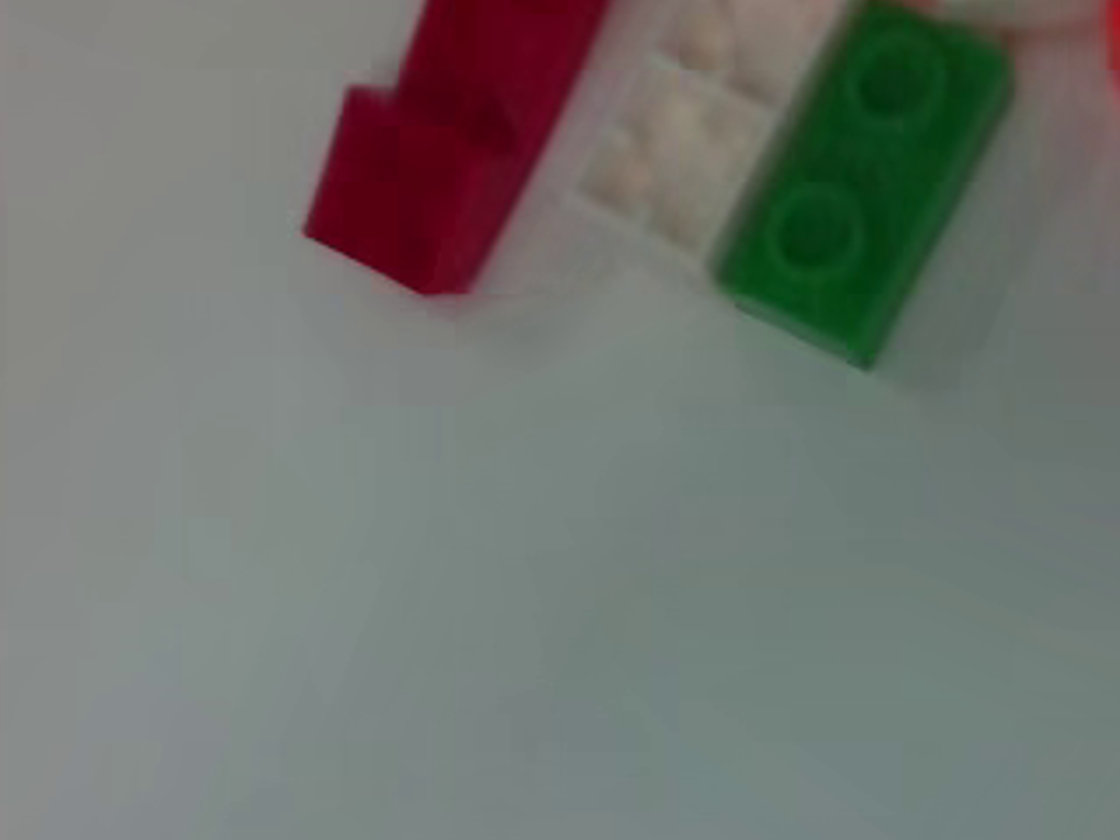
The green block at <845, 215> should sit in the middle of the final image. Adding canvas is not allowed, only trimming: which side, left or right?
[A] left
[B] right
=> A
With x increasing rightward in the image, would sorting the list [the red block at <435, 159>, the green block at <845, 215>] by ascending x leave it unchanged?
[A] yes
[B] no
=> A
